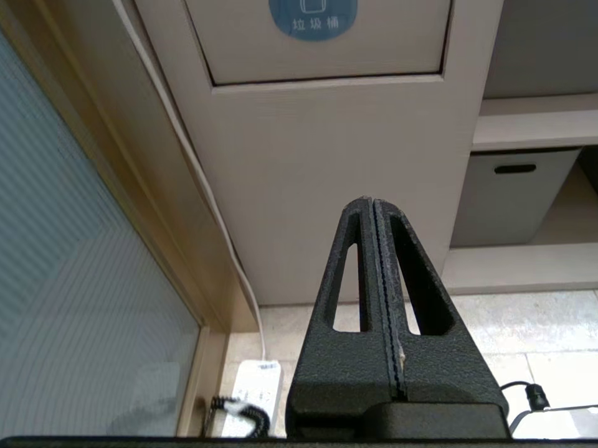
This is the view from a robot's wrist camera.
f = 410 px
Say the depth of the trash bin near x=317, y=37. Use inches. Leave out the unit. 18.7
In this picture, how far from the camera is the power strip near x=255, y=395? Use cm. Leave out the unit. 79.2
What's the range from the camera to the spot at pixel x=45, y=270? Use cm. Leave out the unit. 45.3
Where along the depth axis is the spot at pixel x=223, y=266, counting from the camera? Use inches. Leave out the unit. 30.8
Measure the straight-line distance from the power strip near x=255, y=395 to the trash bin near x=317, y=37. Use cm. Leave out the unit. 64.7
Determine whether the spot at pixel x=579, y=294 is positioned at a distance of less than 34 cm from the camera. No.
